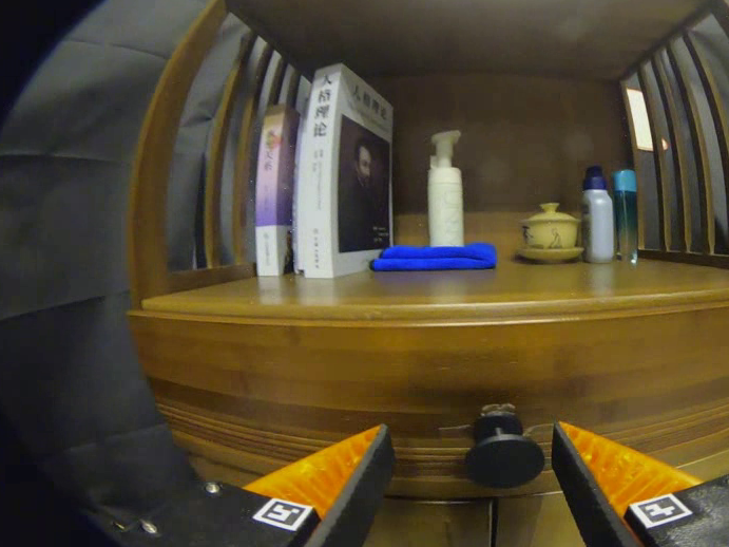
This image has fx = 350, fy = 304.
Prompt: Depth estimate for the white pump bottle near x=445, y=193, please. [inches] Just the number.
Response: 16.1

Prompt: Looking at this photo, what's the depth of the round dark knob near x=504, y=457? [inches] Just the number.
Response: 5.1

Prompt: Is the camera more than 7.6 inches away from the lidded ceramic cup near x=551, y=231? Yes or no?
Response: yes

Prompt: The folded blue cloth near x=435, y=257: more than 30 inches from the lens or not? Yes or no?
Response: no

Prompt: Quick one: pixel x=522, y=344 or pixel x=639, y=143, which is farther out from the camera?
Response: pixel x=639, y=143

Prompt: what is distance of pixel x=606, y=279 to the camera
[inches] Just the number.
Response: 8.6

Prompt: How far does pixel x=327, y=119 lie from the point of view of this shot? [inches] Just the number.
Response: 12.9

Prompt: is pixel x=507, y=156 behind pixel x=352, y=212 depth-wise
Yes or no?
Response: yes

